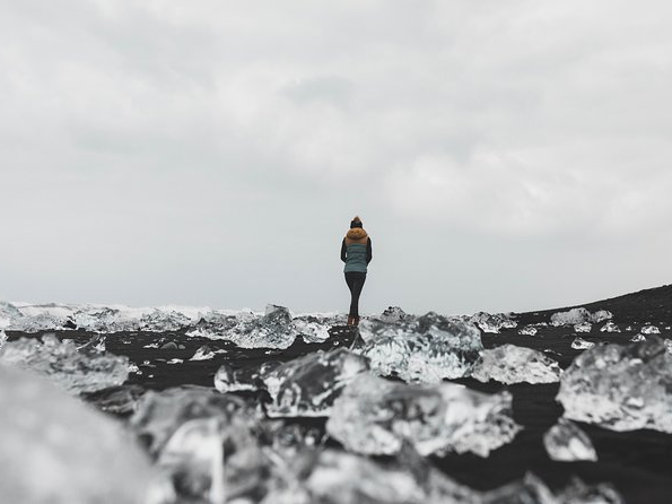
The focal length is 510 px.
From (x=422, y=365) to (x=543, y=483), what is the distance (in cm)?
147

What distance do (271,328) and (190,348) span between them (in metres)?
0.73

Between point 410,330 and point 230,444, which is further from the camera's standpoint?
point 410,330

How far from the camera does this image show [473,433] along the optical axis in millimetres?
1410

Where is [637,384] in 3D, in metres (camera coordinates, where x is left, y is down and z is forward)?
(-0.98, 0.43, 1.65)

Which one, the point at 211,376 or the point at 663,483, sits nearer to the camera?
the point at 663,483

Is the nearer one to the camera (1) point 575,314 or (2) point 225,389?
(2) point 225,389

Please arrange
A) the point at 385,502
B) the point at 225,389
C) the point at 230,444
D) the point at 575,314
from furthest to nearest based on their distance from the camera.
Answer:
the point at 575,314 → the point at 225,389 → the point at 230,444 → the point at 385,502

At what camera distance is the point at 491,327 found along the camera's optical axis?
741cm

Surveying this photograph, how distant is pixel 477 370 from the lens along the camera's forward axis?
8.64 ft

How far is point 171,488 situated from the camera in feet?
3.15

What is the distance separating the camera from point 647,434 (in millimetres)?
1530

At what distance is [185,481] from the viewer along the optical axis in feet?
3.19

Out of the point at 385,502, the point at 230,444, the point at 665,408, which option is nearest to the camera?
the point at 385,502

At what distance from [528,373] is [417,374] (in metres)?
0.54

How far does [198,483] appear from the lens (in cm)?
97

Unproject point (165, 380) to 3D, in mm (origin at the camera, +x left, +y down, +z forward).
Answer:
(881, 664, 2680)

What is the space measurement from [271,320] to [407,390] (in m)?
3.66

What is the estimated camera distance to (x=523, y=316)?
1164cm

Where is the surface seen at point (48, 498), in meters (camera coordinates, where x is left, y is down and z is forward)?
(0.49, 0.42, 0.89)

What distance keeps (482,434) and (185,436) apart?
81cm

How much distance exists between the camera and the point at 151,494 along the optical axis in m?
0.95

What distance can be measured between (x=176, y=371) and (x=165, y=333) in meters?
4.00
